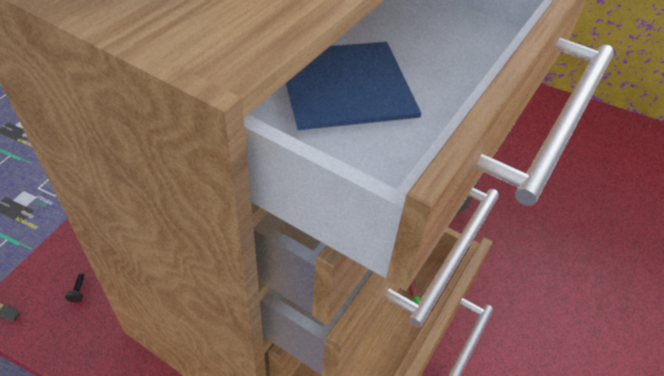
Going straight from the tile at (351, 88) to the bolt at (75, 292) covers 17.7 inches.
Going straight from point (0, 311) to point (270, 321) covers 15.8 inches.
Going straight from point (221, 113) to point (434, 336) covers 15.6 inches.
